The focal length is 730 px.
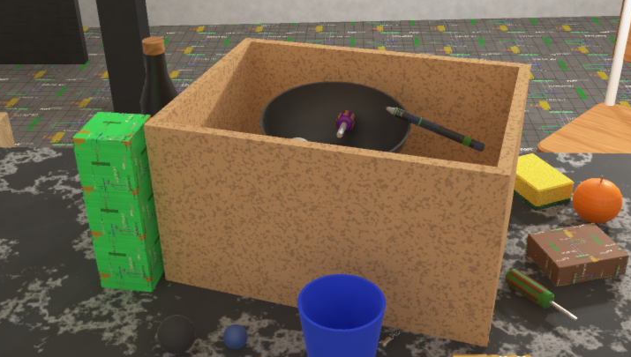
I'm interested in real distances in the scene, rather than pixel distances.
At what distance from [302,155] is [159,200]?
20.2 cm

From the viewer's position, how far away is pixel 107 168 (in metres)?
0.823

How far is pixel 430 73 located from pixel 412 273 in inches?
12.28

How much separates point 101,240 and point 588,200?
2.100 feet

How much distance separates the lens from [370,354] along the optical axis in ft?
2.386

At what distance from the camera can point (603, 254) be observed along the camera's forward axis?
0.916 m

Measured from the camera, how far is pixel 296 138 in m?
0.890

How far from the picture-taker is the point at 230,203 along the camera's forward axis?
83.3 cm

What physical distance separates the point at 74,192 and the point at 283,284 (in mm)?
429

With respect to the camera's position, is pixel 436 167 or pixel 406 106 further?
pixel 406 106

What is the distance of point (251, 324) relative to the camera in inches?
33.64

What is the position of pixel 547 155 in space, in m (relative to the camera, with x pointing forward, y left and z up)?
(1.197, -0.376, 0.037)

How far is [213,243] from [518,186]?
0.473 meters

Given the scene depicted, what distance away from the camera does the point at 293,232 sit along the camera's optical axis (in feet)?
2.707

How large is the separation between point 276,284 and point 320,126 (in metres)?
0.243

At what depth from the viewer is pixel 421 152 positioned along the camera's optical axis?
1.051 metres

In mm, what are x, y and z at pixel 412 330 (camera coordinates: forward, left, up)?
(841, -111, -174)

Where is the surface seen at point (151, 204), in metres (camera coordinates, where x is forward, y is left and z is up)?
(0.882, 0.199, -0.032)

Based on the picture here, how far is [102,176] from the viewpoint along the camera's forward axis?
829 mm
